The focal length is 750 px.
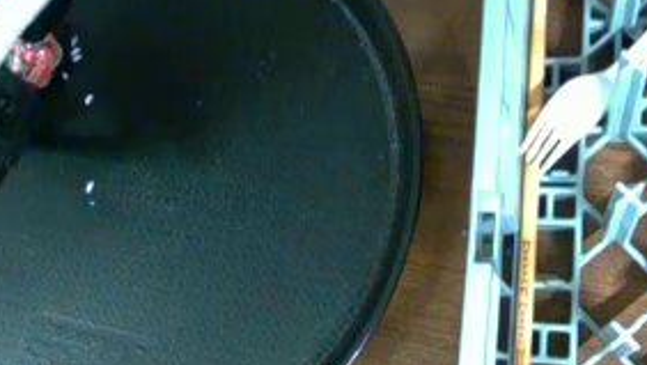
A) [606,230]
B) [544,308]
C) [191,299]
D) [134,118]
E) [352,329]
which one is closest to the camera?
[606,230]

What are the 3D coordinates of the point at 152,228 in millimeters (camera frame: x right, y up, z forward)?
(-103, -28, 448)

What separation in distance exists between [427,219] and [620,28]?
13.5 centimetres

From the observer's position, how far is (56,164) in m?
0.480

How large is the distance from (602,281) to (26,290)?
1.114ft

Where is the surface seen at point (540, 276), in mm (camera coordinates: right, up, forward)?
(106, -46, 364)

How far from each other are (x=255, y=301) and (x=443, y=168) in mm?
128

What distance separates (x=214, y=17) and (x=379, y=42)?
0.111 m

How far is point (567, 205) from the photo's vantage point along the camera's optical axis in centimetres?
37.2

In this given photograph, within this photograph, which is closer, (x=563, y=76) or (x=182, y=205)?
(x=563, y=76)

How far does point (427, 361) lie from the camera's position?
0.383 metres

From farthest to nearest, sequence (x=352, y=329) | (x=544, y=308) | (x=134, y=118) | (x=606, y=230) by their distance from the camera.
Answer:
(x=134, y=118) → (x=352, y=329) → (x=544, y=308) → (x=606, y=230)

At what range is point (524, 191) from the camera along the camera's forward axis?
361 millimetres

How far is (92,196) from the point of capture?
1.527 feet

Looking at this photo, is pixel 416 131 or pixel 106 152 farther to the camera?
pixel 106 152

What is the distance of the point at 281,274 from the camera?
1.363 feet

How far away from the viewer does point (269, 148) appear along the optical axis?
17.24 inches

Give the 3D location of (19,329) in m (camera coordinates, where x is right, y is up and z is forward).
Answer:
(-0.191, -0.092, 0.458)

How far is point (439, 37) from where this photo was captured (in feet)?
1.402

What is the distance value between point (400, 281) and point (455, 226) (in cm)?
4.1

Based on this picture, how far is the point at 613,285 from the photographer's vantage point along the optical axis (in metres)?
0.362

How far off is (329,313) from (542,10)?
7.57 inches

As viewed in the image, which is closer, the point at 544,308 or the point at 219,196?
the point at 544,308
